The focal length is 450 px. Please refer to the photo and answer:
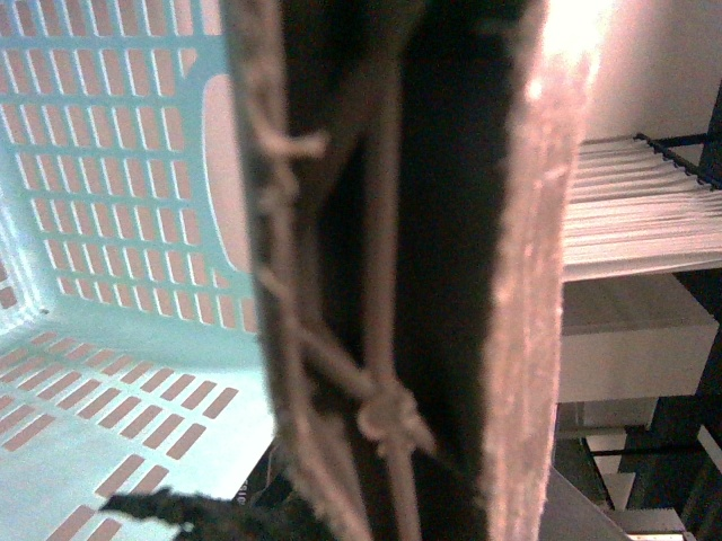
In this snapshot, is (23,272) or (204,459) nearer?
(204,459)

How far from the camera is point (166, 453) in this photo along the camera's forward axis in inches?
9.04

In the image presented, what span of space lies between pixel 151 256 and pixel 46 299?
97 millimetres

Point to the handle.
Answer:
(519, 281)

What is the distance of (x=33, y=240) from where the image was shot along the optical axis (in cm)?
29.2

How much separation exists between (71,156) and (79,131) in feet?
0.056

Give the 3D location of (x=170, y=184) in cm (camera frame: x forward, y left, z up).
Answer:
(25.5, 10.8, 5.3)

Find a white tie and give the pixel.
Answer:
(390,411)

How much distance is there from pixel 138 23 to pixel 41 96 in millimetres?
77

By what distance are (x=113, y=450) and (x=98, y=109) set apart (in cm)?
18.4

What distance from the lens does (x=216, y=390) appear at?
25.7 centimetres

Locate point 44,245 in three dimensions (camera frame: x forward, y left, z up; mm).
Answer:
(293, 208, 21)

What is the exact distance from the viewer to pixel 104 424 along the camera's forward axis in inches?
9.67

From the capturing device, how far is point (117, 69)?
234 millimetres

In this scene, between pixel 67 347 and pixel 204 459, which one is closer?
pixel 204 459

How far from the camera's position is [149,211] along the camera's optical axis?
0.871ft

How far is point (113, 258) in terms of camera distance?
0.938 feet

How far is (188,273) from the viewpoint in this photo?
27.8cm
